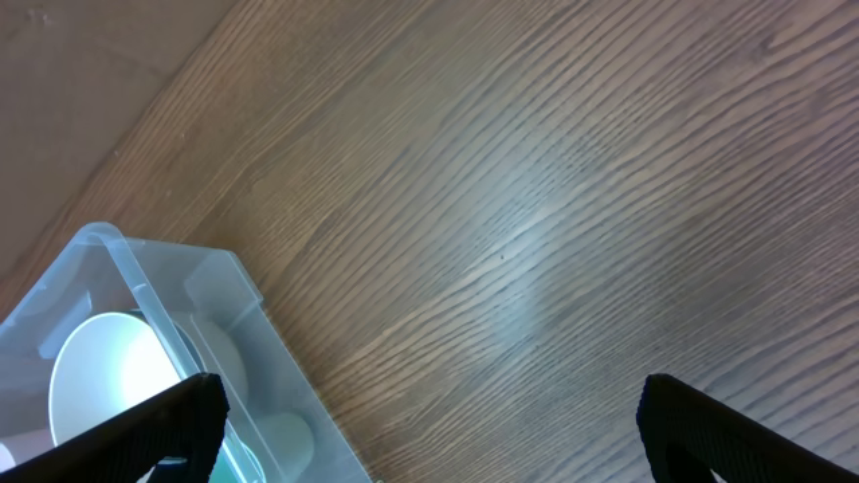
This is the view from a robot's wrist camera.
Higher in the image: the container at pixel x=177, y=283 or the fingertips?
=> the container at pixel x=177, y=283
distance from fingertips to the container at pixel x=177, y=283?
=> 34.8 cm
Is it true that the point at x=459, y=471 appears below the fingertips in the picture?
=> yes
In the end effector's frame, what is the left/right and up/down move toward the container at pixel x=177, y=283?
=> left: 21.4 cm; down: 11.7 cm
